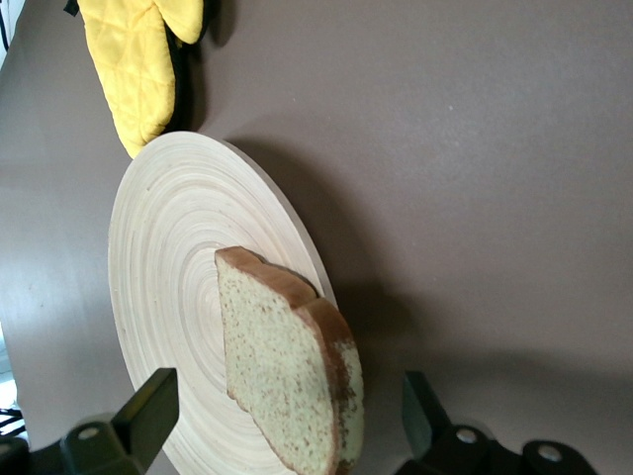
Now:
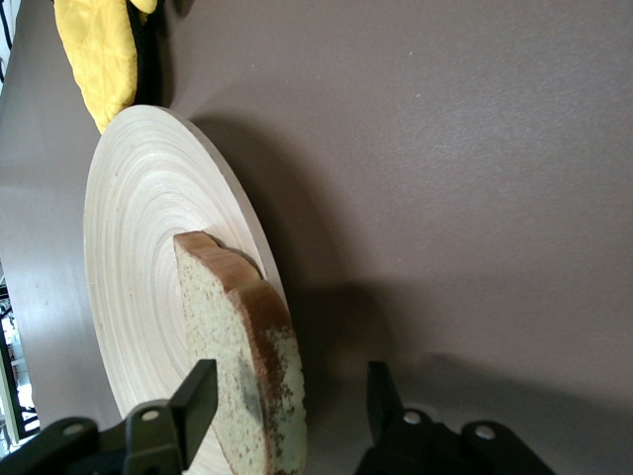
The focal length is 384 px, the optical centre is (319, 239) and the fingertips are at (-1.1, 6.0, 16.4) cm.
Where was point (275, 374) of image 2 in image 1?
[343, 379]
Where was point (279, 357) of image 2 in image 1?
[345, 365]
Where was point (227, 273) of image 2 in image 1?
[291, 292]
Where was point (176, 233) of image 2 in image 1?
[213, 247]
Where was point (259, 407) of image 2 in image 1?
[329, 406]
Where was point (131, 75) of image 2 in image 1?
[169, 99]
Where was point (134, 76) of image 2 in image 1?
[171, 100]
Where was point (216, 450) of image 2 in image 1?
[257, 447]
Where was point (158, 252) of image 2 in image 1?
[188, 263]
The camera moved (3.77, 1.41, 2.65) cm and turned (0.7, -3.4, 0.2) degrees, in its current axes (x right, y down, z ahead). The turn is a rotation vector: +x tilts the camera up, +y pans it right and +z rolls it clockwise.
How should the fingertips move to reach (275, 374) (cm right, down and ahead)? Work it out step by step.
Match in image 1: (343, 379)
Lens distortion: small
Without the rotation = (343, 379) rotated by (-0.7, 3.4, -0.2) degrees = (367, 385)
Disparity in x = 367 - 275 = 92 px
Pixels from centre = 367 - 319 = 48 px
Depth = (focal length × move right - pixels from centre × move ahead) / disparity = (384 × 3.77 - 48 × 2.65) / 92 = (1447.68 - 127.2) / 92 = 1320.48 / 92 = 14.4 cm
Right of the camera = (x - centre x) × depth / focal length = (275 - 319) × 14.4 / 384 = -1.7 cm
Down from the camera = (y - centre y) × depth / focal length = (374 - 239) × 14.4 / 384 = 5.1 cm
From the fingertips = (right, down, depth) - fingertips = (-1.7, 5.1, 14.4) - (-1.1, 6.0, 16.4) = (-0.6, -0.9, -2.0) cm
Between the fingers? maybe
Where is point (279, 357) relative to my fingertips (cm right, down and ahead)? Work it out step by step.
Match in image 1: (345, 365)
Lens distortion: small
Without the rotation = (345, 365) rotated by (-0.7, 3.4, -0.2) degrees = (369, 371)
Disparity in x = 369 - 279 = 90 px
Pixels from centre = 369 - 319 = 50 px
Depth = (focal length × move right - pixels from centre × move ahead) / disparity = (384 × 3.77 - 50 × 2.65) / 90 = (1447.68 - 132.5) / 90 = 1315.18 / 90 = 14.6 cm
Right of the camera = (x - centre x) × depth / focal length = (279 - 319) × 14.6 / 384 = -1.5 cm
Down from the camera = (y - centre y) × depth / focal length = (357 - 239) × 14.6 / 384 = 4.5 cm
From the fingertips = (right, down, depth) - fingertips = (-1.5, 4.5, 14.6) - (-1.1, 6.0, 16.4) = (-0.4, -1.5, -1.8) cm
Between the fingers? maybe
